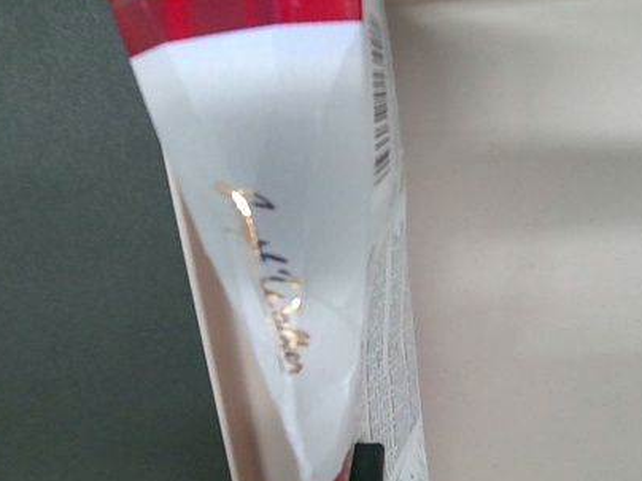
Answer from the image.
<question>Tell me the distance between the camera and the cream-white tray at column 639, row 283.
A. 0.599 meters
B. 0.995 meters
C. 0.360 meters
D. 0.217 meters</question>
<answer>D. 0.217 meters</answer>
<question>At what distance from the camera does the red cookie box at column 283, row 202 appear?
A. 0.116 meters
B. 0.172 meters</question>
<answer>A. 0.116 meters</answer>
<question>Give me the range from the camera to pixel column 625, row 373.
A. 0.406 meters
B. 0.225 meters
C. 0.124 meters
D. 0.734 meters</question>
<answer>B. 0.225 meters</answer>
